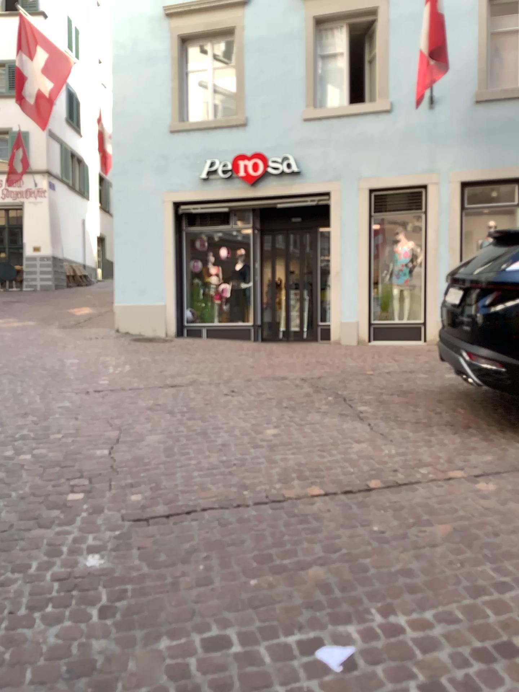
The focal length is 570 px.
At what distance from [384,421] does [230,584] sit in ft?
8.30

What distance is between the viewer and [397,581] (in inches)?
94.0

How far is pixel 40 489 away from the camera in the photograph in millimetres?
3340

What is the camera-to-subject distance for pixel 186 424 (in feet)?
15.0

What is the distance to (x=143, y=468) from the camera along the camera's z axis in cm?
367

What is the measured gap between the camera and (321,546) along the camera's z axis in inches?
106

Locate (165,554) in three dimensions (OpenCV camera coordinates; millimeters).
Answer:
(-444, 975, 2648)

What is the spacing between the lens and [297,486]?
134 inches

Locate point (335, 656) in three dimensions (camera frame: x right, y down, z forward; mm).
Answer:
(253, 1063, 1938)

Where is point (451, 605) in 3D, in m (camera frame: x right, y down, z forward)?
(0.74, 1.01, 2.21)

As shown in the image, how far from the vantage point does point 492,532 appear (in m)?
2.79

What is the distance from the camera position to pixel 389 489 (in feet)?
10.9

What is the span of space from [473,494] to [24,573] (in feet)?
7.73

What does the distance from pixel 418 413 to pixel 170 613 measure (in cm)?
316

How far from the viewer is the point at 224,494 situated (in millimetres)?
3293

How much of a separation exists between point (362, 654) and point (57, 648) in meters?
1.07
